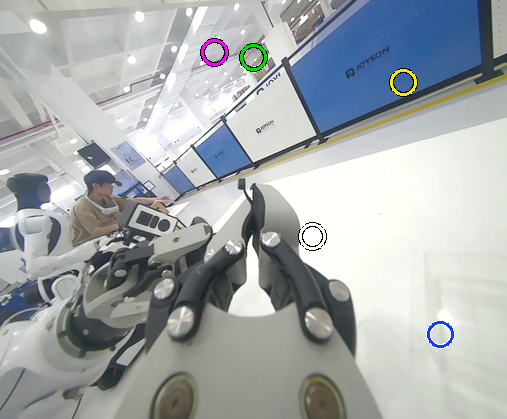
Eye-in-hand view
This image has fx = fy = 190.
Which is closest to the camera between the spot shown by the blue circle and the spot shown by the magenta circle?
spot shown by the blue circle
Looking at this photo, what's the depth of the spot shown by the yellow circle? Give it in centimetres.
165
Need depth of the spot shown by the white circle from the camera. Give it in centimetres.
35
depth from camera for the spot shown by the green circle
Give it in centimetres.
645
